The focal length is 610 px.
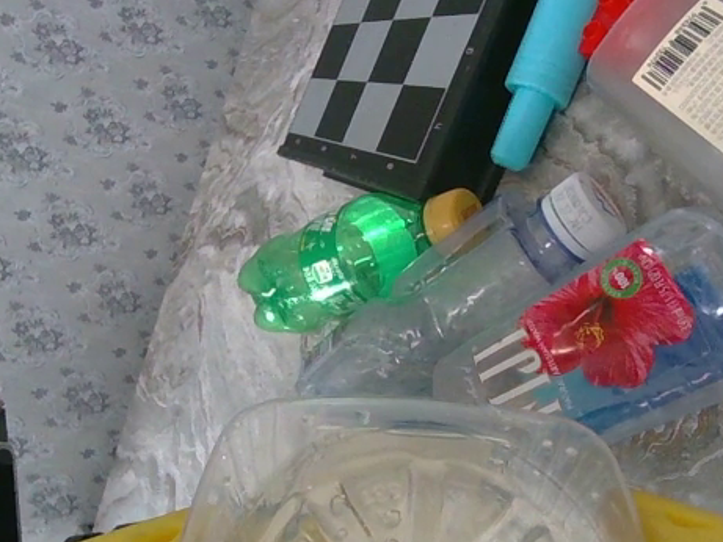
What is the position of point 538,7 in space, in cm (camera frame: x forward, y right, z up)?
(28.6, 8.3, 12.4)

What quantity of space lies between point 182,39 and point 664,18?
623 mm

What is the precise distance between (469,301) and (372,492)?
17.5 cm

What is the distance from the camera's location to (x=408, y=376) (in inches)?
10.63

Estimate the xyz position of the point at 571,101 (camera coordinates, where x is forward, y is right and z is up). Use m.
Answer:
(0.295, 0.103, 0.083)

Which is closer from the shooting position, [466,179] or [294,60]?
[466,179]

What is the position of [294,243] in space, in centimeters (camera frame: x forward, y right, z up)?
(34.4, -3.7, 1.5)

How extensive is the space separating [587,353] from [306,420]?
0.455ft

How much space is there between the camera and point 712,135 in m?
0.173

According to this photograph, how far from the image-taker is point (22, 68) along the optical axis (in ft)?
2.062

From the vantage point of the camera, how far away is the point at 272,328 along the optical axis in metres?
0.375

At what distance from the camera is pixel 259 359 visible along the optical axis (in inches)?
18.41

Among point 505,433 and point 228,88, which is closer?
point 505,433

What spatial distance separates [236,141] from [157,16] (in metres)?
0.190

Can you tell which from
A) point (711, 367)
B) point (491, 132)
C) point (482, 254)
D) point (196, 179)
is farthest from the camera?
point (196, 179)

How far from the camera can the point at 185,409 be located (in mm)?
547

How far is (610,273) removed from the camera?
18.9 centimetres

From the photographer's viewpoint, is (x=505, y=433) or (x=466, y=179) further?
(x=466, y=179)

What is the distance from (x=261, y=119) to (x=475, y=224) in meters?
0.396

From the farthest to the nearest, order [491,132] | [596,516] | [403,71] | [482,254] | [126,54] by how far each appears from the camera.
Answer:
[126,54] > [403,71] > [491,132] > [482,254] > [596,516]

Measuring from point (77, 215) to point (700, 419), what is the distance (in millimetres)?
626

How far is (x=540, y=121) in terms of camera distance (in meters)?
0.286

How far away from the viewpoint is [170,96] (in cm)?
71.0
